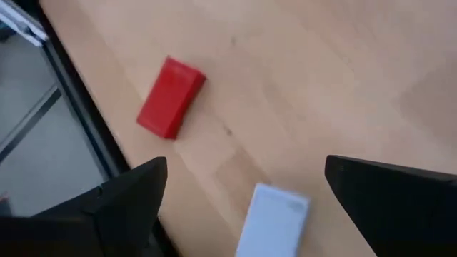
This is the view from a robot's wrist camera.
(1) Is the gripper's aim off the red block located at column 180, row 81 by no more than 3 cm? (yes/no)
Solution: no
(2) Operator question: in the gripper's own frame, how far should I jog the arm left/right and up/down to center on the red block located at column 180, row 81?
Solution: left: 4.9 cm, up: 2.5 cm
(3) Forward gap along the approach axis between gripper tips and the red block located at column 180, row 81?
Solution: 9.3 cm
